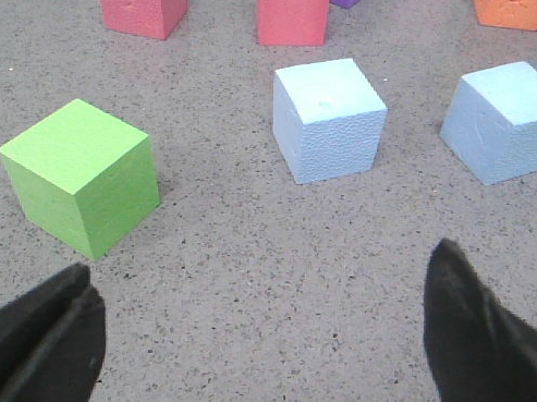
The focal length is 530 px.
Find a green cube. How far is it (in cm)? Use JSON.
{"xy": [82, 177], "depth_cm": 29.5}
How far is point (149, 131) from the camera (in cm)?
41.6
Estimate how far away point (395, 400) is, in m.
0.28
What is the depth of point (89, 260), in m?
0.33
